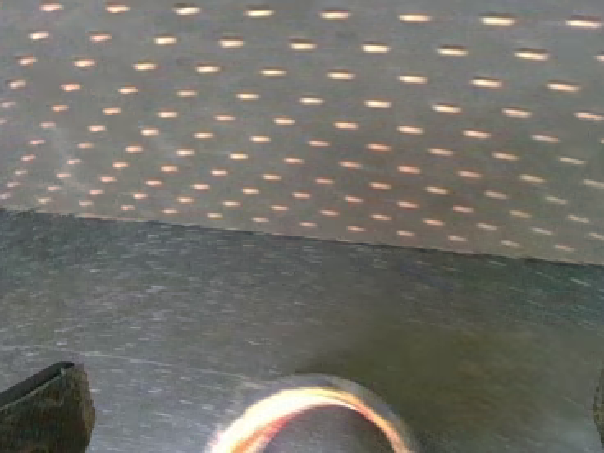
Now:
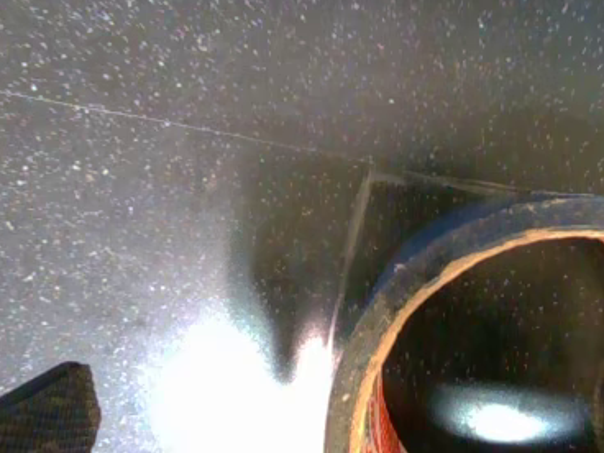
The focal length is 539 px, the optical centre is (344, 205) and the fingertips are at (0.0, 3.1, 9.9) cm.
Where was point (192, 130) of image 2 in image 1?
[146, 363]
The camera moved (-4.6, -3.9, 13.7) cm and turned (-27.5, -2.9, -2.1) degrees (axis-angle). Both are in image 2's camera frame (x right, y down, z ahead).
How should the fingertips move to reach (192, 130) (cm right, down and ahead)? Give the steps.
Match in image 1: (146, 363)
Lens distortion: small
With the camera's turn undone = (146, 363) rotated by (27.5, 2.9, 2.1) degrees = (179, 92)
Parallax in y = 92 − 130 = -38 px
Pixels from centre = 92 − 205 = -113 px
Depth = (focal length × move down − pixels from centre × move ahead) ÷ parallax = (539 × (-3.9) − (-113) × 13.7) ÷ (-38) = (-2102.1 − (-1548.1)) ÷ (-38) = -554 ÷ (-38) = 14.6 cm
Right of the camera = (x − centre x) × depth ÷ focal length = (192 − 344) × 14.6 ÷ 539 = -4.1 cm
Down from the camera = (y − centre y) × depth ÷ focal length = (130 − 205) × 14.6 ÷ 539 = -2.0 cm
Offset = (right, down, depth) − fingertips = (-4.1, -2.0, 14.6) − (0.0, 3.1, 9.9) = (-4.1, -5.1, 4.7) cm
Is that point where the fingertips would close? no
